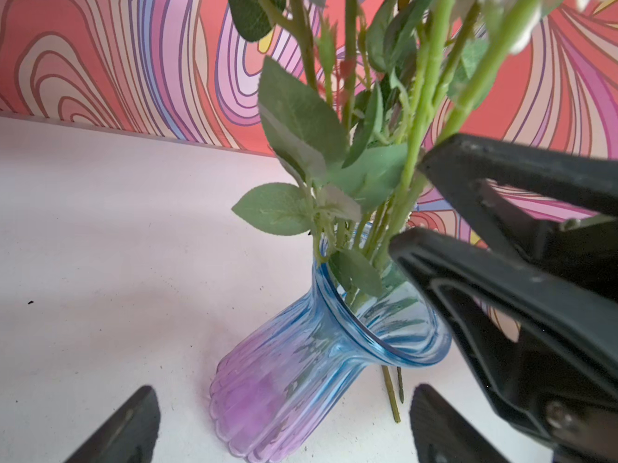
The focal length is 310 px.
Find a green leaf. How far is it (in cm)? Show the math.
Position in the image: (265, 214)
Opposite edges: (232, 209), (307, 209)
Span in pixels = 307 - 232 = 75 px
True span ~ 3.7 cm
Depth = focal length * true span / span in pixels = 310 * 3.7 / 75 = 15.3 cm
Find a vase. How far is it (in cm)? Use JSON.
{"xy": [283, 378], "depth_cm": 22.7}
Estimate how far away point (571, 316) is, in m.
0.063
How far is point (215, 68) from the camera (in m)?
0.544
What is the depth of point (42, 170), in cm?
39.4
